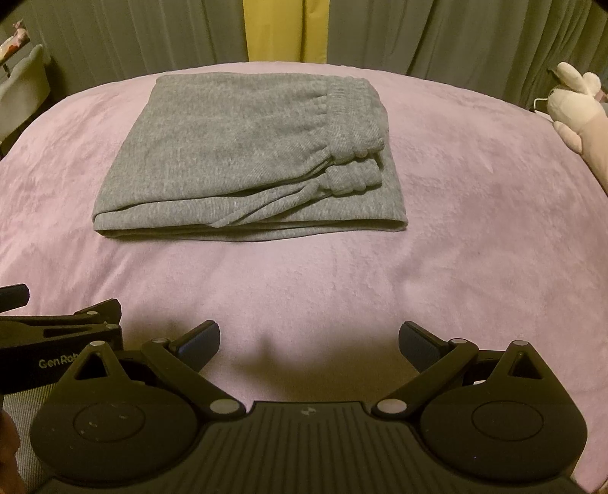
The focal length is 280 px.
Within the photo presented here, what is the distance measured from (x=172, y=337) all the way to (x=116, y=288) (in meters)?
0.092

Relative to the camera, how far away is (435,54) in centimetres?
90.7

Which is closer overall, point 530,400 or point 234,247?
point 530,400

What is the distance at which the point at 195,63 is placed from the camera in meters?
1.034

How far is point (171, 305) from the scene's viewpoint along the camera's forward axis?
24.9 centimetres

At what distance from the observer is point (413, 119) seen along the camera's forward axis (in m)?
0.386

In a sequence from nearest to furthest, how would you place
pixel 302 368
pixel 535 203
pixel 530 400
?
pixel 530 400 → pixel 302 368 → pixel 535 203

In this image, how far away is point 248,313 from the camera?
0.246 m

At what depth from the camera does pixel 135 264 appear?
0.881ft

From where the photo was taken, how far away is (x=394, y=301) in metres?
0.250

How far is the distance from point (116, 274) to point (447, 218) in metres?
0.378

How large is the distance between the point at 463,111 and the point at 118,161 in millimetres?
547

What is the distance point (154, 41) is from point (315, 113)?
1227 mm

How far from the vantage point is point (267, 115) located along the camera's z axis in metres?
0.305

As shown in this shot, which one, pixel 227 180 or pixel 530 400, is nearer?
pixel 530 400

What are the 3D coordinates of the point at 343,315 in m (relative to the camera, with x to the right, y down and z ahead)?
(0.035, 0.061, 0.244)

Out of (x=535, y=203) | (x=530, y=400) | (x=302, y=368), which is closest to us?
(x=530, y=400)

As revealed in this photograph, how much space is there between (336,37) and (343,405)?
1255 millimetres

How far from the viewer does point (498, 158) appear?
34.7 cm

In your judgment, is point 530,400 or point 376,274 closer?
point 530,400

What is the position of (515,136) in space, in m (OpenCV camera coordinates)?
(0.384, -0.208, 0.383)

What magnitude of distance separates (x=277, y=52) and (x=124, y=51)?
76.2 cm

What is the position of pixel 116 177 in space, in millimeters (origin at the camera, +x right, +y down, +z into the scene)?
(-214, -82, 266)
